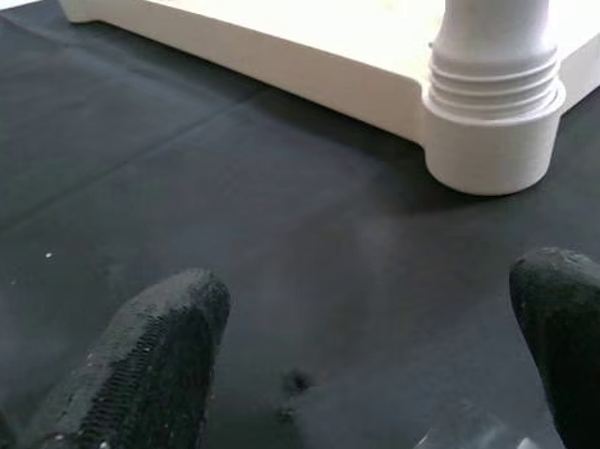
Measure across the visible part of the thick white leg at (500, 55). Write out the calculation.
True span ≈ 3.9 cm
Endpoints: (431, 55), (555, 55)
Span in the image = 555 − 431 = 124 px
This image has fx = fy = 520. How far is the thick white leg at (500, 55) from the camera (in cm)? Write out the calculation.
Depth = focal length × true span ÷ span in the image = 520 × 3.9 ÷ 124 = 16.4 cm
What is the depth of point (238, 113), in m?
0.278
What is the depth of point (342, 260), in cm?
18.1
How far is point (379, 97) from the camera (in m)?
0.222
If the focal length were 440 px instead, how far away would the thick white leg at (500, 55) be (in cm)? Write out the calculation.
Depth = focal length × true span ÷ span in the image = 440 × 3.9 ÷ 124 = 13.8 cm
